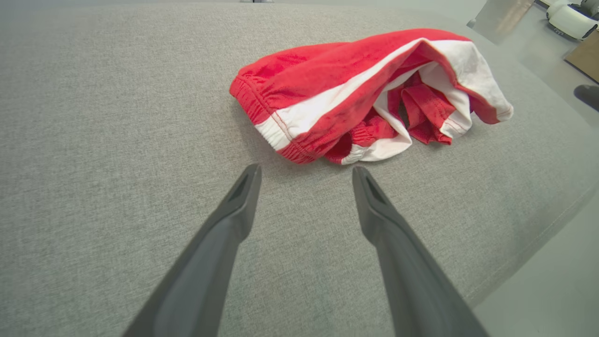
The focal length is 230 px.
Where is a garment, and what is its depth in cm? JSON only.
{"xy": [323, 94], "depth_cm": 15.9}
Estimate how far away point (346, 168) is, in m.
0.20
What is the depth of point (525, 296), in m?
0.21
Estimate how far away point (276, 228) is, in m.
0.17
